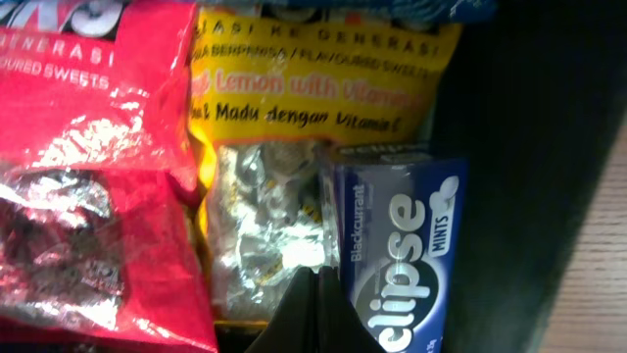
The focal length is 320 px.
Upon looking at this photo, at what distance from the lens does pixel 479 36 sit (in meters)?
0.090

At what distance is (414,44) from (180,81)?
68 millimetres

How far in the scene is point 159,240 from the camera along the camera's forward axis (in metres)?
0.112

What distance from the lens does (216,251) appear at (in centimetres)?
12.0

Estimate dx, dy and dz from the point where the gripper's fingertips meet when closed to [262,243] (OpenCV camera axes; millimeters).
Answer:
(-18, -10, 23)

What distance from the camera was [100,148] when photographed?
0.092m

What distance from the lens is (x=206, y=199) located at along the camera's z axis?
11.8 centimetres

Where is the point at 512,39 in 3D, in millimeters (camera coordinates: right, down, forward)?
(50, -33, 77)

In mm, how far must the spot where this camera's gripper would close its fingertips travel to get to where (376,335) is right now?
22

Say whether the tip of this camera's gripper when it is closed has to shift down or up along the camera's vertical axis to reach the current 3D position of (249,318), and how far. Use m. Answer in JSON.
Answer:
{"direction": "down", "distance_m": 0.021}

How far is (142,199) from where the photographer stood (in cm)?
11.4

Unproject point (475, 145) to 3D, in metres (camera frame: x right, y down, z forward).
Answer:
(0.045, -0.008, 0.087)

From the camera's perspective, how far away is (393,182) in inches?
2.97

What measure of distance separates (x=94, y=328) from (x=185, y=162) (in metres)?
0.064

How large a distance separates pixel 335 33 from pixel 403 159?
39 mm

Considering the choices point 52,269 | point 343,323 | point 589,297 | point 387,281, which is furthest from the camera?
point 589,297

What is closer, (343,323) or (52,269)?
(343,323)

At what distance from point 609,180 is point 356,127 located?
135mm

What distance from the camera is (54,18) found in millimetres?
84

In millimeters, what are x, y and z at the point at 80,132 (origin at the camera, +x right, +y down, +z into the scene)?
(-64, -12, 88)

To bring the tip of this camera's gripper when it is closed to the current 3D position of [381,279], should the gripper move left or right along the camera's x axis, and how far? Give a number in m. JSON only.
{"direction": "right", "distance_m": 0.019}

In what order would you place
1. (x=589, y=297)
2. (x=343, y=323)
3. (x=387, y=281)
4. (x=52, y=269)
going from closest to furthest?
(x=343, y=323) → (x=387, y=281) → (x=52, y=269) → (x=589, y=297)

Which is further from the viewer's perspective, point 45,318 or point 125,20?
point 45,318

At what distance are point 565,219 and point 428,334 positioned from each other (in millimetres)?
48

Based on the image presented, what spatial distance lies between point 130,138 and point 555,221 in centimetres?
11.0

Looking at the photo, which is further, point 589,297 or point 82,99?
point 589,297

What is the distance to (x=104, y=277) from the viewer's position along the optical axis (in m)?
0.104
